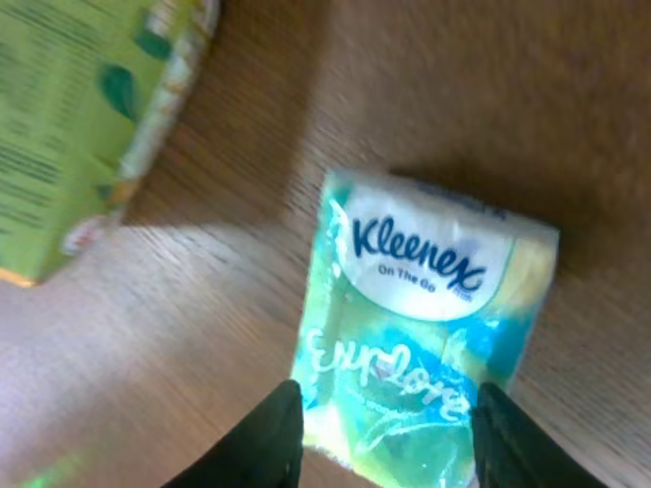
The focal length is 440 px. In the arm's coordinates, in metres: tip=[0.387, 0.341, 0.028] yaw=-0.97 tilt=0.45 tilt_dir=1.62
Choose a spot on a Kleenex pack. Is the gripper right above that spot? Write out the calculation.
Kleenex pack: pixel (418, 326)
Spot straight below the gripper: (391, 395)
Offset right in the picture ≈ 0.005 m
Offset up in the picture ≈ 0.017 m
Picture right, in the arm's axes = (cos(yaw), sin(yaw)) = (cos(-0.97), sin(-0.97)) = (0.565, -0.825)
Picture up, in the arm's axes = (-sin(yaw), cos(yaw)) = (0.825, 0.565)
Move = offset right · picture right + offset up · picture up = 0.005 · (0.565, -0.825) + 0.017 · (0.825, 0.565) = (0.017, 0.005) m
Goal = tip + move = (0.387, 0.341) + (0.017, 0.005) = (0.404, 0.346) m
Length of the move = √(0.017² + 0.005²) = 0.018 m
Lined up (within 0.02 m)? 0.018 < 0.02, so yes
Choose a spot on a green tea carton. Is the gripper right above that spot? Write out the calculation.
Green tea carton: pixel (50, 122)
Spot straight below the gripper: (391, 395)
Offset right in the picture ≈ -0.085 m
Offset up in the picture ≈ 0.060 m
Picture right, in the arm's axes = (cos(yaw), sin(yaw)) = (cos(-0.97), sin(-0.97)) = (0.565, -0.825)
Picture up, in the arm's axes = (-sin(yaw), cos(yaw)) = (0.825, 0.565)
Move = offset right · picture right + offset up · picture up = -0.085 · (0.565, -0.825) + 0.060 · (0.825, 0.565) = (0.001, 0.104) m
Goal = tip + move = (0.387, 0.341) + (0.001, 0.104) = (0.388, 0.445) m
Length of the move = √(0.001² + 0.104²) = 0.104 m
Lined up (within 0.02 m)? 0.104 ≥ 0.02, so no
